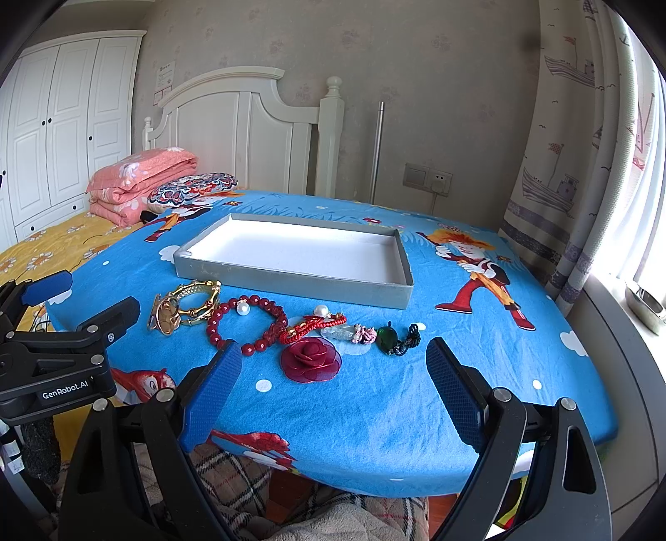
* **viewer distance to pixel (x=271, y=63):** 0.851 m
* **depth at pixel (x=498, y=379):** 0.195 m
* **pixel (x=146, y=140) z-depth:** 1.317 m
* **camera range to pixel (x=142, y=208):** 0.910 m
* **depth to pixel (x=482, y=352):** 0.228 m
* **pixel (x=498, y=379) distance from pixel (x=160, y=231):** 0.584 m
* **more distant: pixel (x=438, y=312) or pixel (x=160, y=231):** pixel (x=160, y=231)
